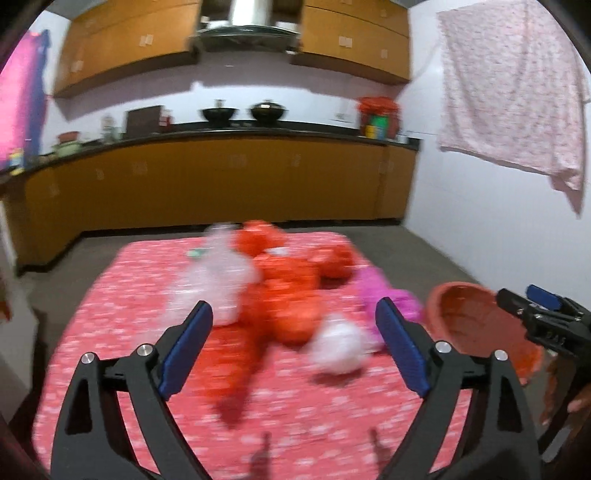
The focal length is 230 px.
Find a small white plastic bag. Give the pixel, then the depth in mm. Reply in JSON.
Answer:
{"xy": [338, 345], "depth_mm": 203}

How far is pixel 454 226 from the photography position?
4.652 ft

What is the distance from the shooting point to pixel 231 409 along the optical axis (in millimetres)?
171

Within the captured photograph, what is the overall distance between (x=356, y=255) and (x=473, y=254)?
1364mm

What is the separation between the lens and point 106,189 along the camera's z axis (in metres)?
1.28

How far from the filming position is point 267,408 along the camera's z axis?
17.7cm

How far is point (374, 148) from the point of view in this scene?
163.6cm

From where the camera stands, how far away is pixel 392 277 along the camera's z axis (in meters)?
1.27

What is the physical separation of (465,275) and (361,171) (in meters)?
1.14

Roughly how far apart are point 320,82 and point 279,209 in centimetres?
132.5

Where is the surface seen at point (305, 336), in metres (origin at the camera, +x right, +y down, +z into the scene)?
(0.012, 0.107, 0.237)

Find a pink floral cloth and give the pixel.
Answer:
(513,100)

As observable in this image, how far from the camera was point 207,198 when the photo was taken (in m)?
1.54

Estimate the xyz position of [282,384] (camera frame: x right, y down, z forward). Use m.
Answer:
(-0.013, 0.151, 0.205)

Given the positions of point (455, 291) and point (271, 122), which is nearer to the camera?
point (455, 291)

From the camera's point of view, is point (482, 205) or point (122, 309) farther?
point (482, 205)

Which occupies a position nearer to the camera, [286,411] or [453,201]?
[286,411]

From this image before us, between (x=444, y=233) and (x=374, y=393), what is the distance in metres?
1.74

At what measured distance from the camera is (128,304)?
27.7 cm
